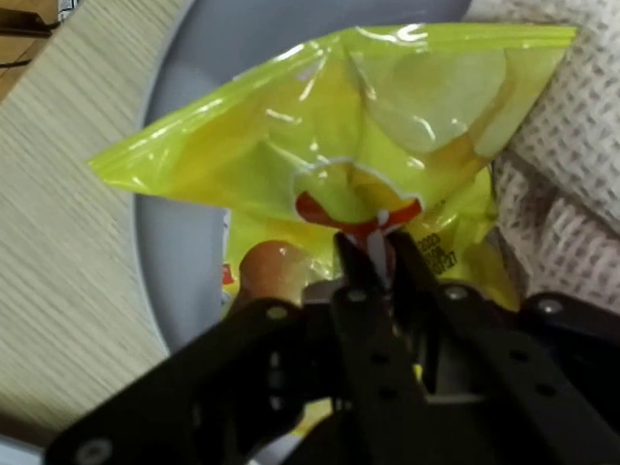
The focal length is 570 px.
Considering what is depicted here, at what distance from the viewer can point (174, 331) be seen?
8.83 inches

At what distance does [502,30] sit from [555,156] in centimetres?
3.8

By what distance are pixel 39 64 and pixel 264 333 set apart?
147mm

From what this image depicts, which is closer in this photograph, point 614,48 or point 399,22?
point 614,48

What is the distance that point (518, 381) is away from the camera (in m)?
0.096

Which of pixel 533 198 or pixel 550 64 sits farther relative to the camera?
pixel 533 198

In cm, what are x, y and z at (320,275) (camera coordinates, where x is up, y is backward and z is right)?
(-1.3, -16.9, 0.3)

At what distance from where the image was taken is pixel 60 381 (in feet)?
0.784

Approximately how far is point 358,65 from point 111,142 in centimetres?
10.8

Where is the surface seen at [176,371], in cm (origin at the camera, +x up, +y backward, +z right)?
(-2.5, -10.2, -2.4)

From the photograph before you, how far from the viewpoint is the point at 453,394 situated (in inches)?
4.56

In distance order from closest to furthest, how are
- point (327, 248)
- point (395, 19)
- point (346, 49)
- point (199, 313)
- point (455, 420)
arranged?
point (455, 420) → point (346, 49) → point (327, 248) → point (395, 19) → point (199, 313)

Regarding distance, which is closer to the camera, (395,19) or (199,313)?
(395,19)

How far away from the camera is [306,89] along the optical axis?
144 millimetres

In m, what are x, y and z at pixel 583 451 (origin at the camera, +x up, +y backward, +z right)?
(-0.029, -0.079, 0.036)

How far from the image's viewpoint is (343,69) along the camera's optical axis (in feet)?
0.465

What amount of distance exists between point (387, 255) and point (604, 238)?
0.184 ft

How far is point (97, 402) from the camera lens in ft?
0.791

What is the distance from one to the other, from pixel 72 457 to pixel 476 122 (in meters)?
0.120

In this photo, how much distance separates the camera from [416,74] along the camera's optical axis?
143 millimetres

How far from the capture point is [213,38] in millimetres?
192

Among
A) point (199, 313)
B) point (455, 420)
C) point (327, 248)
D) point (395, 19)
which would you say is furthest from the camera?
point (199, 313)

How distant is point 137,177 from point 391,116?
6.9 cm
